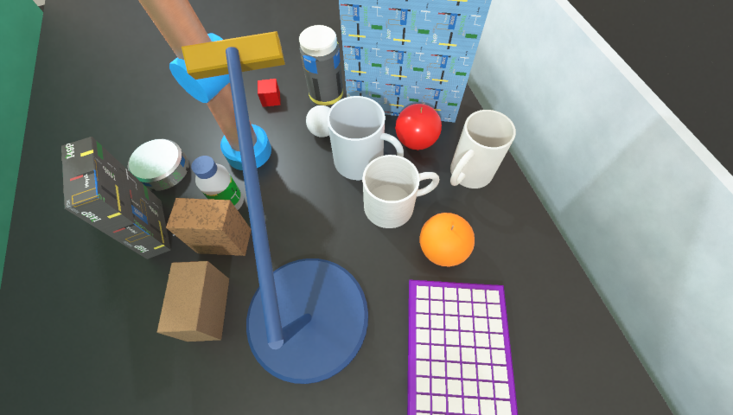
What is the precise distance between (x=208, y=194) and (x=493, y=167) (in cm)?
41.7

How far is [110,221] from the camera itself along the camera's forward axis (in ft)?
1.441

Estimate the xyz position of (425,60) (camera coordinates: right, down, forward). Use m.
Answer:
(0.089, -0.221, 0.545)

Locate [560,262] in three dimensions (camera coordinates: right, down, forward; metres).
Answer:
(0.283, 0.080, 0.527)

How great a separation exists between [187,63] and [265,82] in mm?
332

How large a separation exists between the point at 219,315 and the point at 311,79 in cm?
39.1

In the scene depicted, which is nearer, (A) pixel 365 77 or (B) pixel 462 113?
(A) pixel 365 77

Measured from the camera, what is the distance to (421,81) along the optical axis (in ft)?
1.905

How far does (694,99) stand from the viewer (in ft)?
5.573

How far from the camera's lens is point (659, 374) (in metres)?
0.657

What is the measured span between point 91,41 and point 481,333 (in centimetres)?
94.3

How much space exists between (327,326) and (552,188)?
60.3 centimetres

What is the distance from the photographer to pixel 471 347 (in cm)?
46.2

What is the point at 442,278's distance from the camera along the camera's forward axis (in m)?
0.518

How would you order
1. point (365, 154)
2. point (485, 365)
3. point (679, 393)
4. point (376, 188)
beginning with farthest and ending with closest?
1. point (679, 393)
2. point (376, 188)
3. point (365, 154)
4. point (485, 365)

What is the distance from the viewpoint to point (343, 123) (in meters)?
0.583

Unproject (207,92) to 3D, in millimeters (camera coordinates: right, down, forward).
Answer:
(-197, -141, 446)

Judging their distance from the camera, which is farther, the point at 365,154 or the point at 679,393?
the point at 679,393

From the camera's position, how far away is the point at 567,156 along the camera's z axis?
73.0 cm

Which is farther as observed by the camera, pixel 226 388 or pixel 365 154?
pixel 365 154

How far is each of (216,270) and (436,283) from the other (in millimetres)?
297

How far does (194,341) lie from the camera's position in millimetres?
480

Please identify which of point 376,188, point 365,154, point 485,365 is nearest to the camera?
point 485,365
